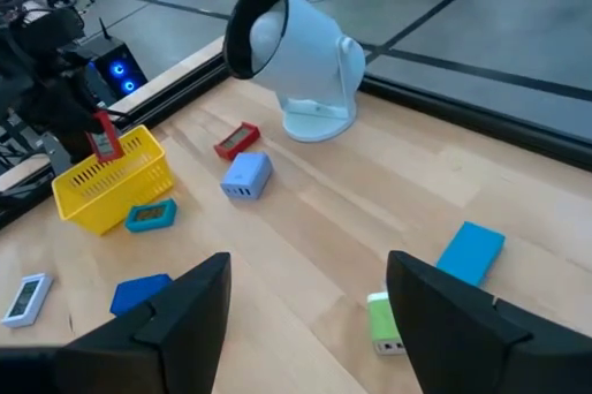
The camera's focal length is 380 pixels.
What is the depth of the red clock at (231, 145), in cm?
55.3
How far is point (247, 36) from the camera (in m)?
0.433
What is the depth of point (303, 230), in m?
0.403
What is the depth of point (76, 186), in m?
0.546
